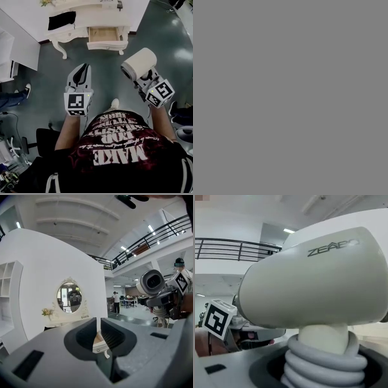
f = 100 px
The spot at 375,301 and the spot at 303,318 differ in depth, and the closer of them is the spot at 375,301.
The camera is separated from the hair dryer at pixel 315,287 by 6 cm.
The direct distance between the spot at 290,222 and the spot at 303,318 works out to 527 cm.
